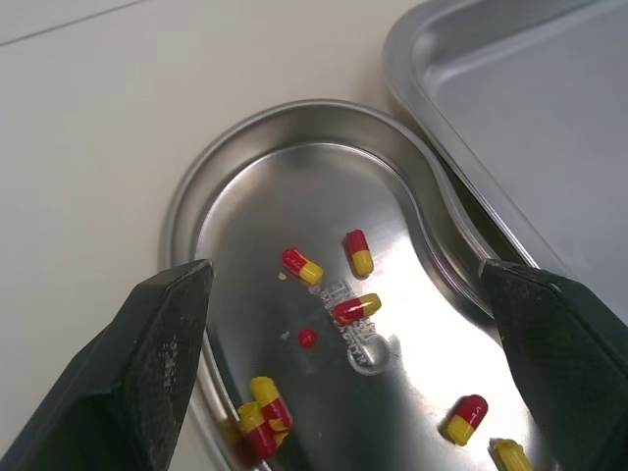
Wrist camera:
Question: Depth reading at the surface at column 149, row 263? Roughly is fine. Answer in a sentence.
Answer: Measured from the camera, the surface at column 149, row 263 is 0.16 metres away.

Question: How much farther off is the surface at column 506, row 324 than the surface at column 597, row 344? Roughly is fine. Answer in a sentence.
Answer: Seen from the camera, the surface at column 506, row 324 lies further off than the surface at column 597, row 344 by about 0.03 metres.

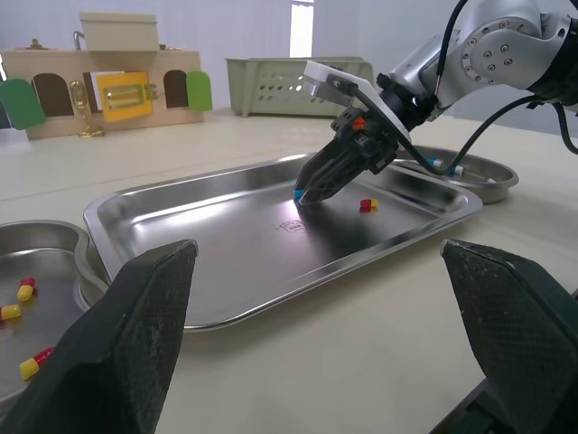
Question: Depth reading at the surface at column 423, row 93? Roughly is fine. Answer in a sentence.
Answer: Measured from the camera, the surface at column 423, row 93 is 0.31 metres away.

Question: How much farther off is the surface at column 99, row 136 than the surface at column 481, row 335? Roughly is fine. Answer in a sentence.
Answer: Seen from the camera, the surface at column 99, row 136 lies further off than the surface at column 481, row 335 by about 0.51 metres.

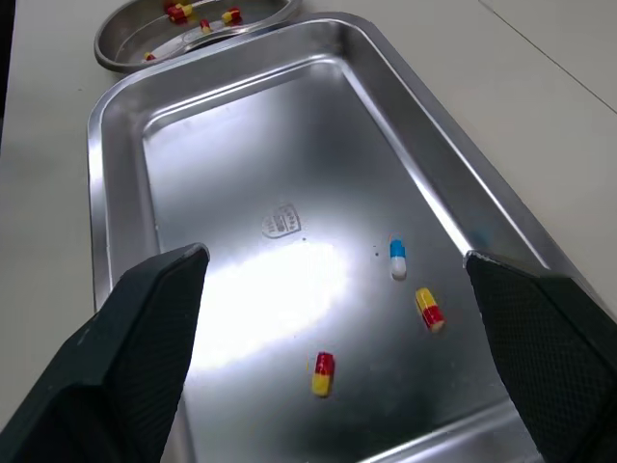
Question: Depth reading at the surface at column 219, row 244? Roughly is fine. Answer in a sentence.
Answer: Measured from the camera, the surface at column 219, row 244 is 0.22 metres away.

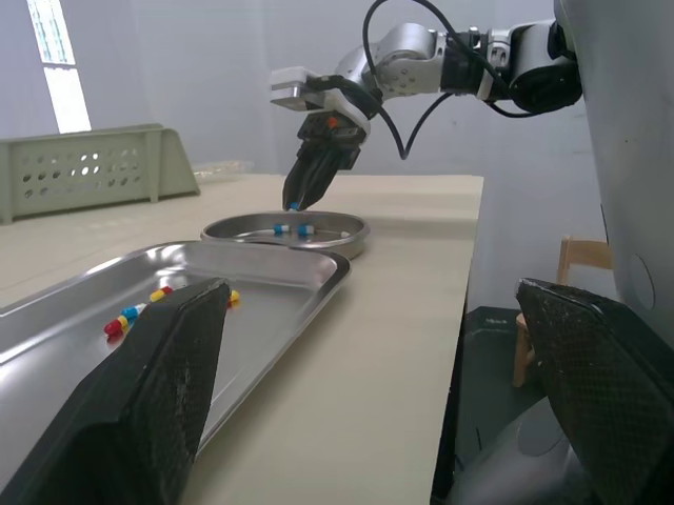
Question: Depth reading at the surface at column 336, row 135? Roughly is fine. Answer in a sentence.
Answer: Measured from the camera, the surface at column 336, row 135 is 0.41 metres away.

